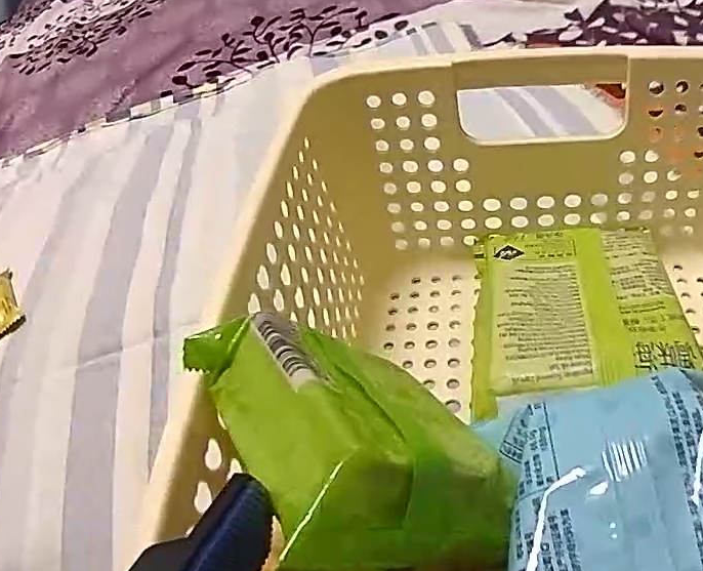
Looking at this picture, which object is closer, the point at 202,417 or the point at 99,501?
the point at 202,417

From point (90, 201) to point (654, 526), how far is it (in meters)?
0.461

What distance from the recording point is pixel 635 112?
230 mm

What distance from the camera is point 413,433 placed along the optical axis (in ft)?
0.419

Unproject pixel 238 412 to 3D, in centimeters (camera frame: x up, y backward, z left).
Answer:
(-2.8, -13.9, 2.6)

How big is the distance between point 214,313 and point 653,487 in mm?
116

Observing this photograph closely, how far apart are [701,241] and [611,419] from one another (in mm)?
176

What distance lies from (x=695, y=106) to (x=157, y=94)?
2.253ft

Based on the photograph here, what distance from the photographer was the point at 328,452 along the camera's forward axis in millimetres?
116

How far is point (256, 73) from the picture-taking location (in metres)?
0.716

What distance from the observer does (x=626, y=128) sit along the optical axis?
0.235 metres

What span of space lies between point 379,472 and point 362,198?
178 mm

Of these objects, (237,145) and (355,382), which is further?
(237,145)

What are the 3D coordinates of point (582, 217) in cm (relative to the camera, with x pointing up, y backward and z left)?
(3.1, -26.8, -10.3)

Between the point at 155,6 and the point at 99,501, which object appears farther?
the point at 155,6

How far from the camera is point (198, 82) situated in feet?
2.473

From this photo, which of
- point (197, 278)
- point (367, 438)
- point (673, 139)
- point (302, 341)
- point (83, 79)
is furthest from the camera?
point (83, 79)

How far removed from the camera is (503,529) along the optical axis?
130 millimetres

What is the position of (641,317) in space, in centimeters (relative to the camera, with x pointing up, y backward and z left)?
(-1.0, -18.5, -9.1)

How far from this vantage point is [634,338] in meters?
0.176

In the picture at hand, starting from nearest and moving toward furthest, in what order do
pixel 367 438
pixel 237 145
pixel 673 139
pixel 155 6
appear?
1. pixel 367 438
2. pixel 673 139
3. pixel 237 145
4. pixel 155 6

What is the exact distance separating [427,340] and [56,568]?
197 millimetres

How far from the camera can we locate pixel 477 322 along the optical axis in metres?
0.209
